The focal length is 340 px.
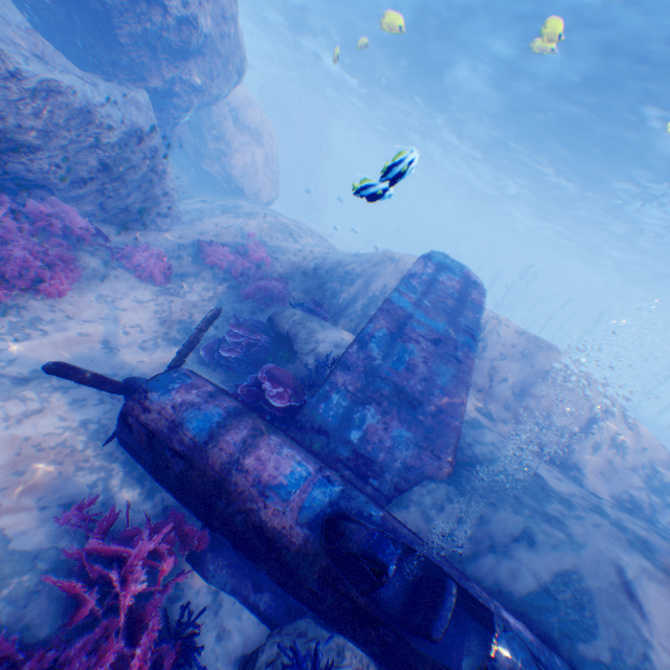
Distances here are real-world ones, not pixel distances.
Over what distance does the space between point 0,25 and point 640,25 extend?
1689 cm

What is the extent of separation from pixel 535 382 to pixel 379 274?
5388 mm

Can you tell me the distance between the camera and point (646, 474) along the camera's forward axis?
718cm

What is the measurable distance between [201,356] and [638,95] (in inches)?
738

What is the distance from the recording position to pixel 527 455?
20.4ft

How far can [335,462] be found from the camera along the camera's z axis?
5.27m

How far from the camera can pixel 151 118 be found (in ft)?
30.9

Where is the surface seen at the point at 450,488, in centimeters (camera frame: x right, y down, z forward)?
(178, 236, 516)

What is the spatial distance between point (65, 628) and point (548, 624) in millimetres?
4925

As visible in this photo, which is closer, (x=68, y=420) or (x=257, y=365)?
(x=68, y=420)

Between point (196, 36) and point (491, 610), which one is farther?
point (196, 36)

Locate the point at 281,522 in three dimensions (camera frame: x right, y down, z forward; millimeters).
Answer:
(-582, 2030, 3619)

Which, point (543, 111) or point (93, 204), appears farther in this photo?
point (543, 111)

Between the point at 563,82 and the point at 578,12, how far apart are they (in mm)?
4015

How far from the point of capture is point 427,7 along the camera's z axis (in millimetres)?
14875

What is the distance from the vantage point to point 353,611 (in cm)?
337

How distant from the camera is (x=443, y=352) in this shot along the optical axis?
6699 millimetres

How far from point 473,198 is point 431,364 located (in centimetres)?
4570

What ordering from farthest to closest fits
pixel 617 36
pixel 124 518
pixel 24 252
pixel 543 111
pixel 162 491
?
pixel 543 111 > pixel 617 36 > pixel 24 252 > pixel 162 491 > pixel 124 518

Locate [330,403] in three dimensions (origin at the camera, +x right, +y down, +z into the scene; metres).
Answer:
(-0.08, 1.18, 5.77)

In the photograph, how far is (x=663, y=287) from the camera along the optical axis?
119ft

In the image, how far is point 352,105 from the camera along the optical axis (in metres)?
34.7

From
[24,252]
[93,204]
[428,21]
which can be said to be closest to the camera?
[24,252]
